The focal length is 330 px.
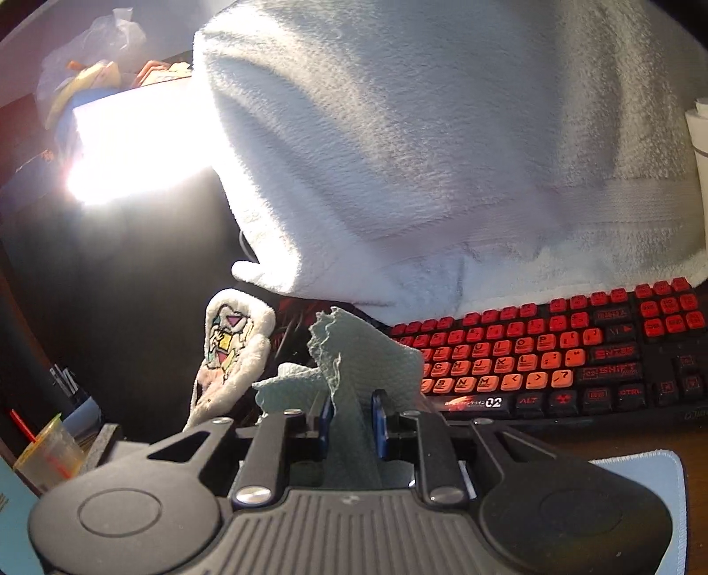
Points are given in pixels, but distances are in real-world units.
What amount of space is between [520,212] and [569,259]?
6.3cm

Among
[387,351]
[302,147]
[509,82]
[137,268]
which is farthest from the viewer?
[137,268]

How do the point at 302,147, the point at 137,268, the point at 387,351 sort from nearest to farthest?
the point at 387,351 < the point at 302,147 < the point at 137,268

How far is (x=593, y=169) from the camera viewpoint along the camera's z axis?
194 millimetres

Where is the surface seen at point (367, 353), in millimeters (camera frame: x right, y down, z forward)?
(7, 13, 135)

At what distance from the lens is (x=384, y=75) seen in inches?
8.05

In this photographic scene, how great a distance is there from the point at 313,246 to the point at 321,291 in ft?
0.154

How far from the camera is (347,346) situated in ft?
0.439

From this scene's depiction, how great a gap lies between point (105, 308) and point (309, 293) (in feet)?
0.829

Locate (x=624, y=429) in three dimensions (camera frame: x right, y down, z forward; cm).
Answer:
(16.2, 6.4, 13.7)

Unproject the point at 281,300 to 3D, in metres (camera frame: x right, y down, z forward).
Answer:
(-0.078, -0.023, 0.366)

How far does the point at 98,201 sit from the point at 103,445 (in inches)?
13.82

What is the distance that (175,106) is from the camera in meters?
0.371

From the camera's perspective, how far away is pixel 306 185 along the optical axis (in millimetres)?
306

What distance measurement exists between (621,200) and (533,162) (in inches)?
3.42

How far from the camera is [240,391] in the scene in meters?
0.261

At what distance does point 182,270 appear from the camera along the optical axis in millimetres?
391

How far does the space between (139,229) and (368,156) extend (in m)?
0.299

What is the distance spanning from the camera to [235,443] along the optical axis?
8.3 centimetres

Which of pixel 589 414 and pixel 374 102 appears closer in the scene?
pixel 589 414

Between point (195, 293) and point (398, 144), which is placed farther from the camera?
point (195, 293)

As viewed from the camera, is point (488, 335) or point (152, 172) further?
point (152, 172)

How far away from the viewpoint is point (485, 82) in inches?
7.46
